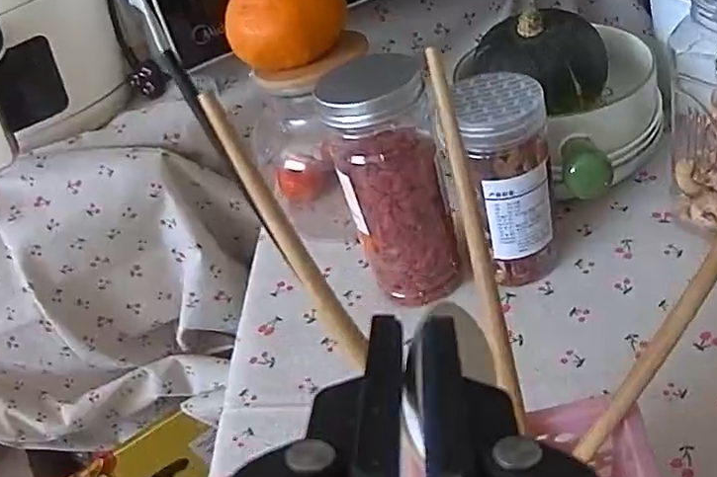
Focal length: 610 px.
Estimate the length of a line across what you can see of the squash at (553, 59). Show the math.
Actual size: about 9.1 cm
Edges: (490, 29), (605, 84)
Apparent size = sqrt((605 - 490)^2 + (84 - 29)^2) = 127 px
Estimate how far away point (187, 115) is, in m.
0.510
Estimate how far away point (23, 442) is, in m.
0.496
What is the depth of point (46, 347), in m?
0.487
